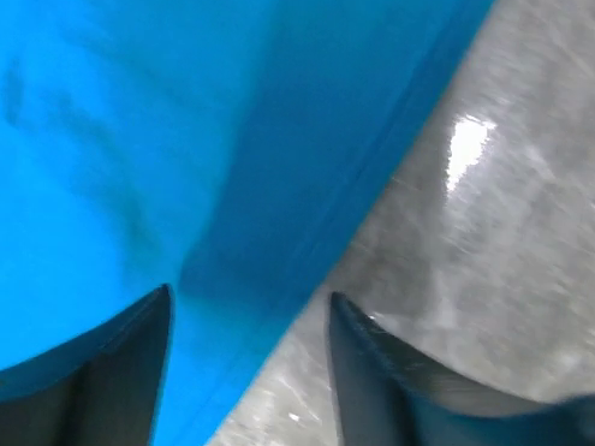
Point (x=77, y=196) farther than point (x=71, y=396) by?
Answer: 78 millimeters
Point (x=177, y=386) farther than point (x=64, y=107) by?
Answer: 36 millimeters
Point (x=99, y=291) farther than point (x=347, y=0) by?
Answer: 46 millimeters
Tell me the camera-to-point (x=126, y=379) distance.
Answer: 101 millimeters
